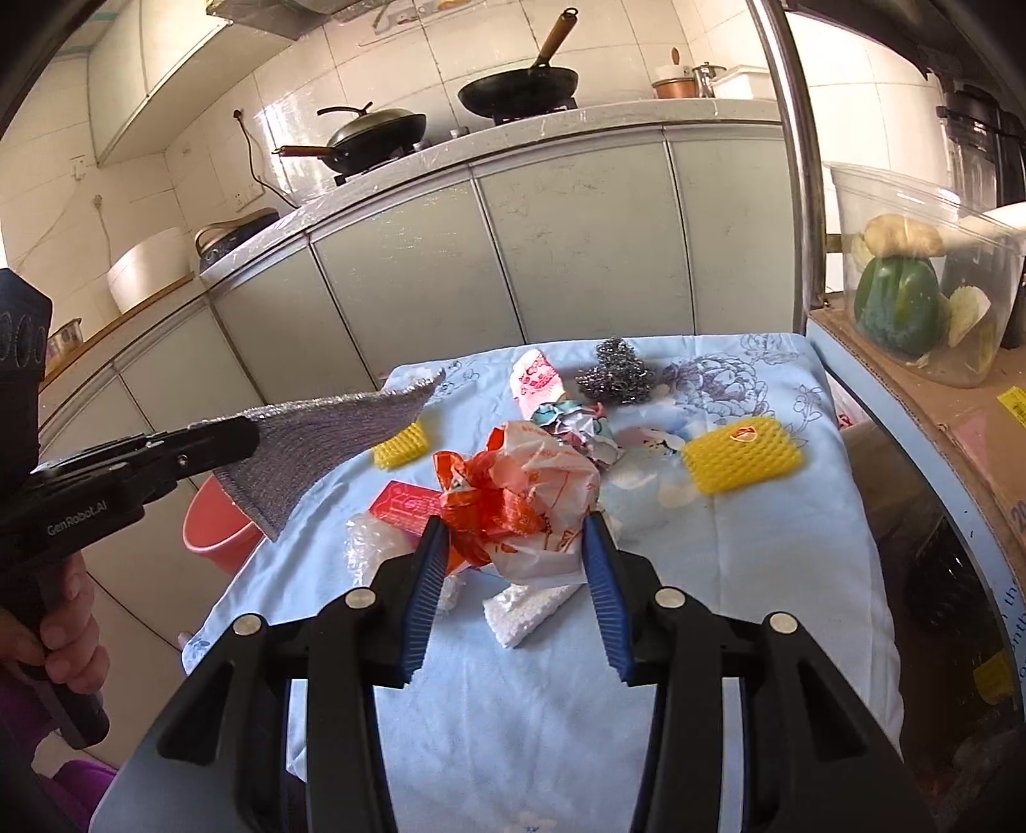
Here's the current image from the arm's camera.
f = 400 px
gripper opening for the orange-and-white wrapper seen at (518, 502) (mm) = 46
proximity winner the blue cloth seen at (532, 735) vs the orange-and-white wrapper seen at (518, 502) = orange-and-white wrapper
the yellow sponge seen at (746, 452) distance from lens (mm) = 233
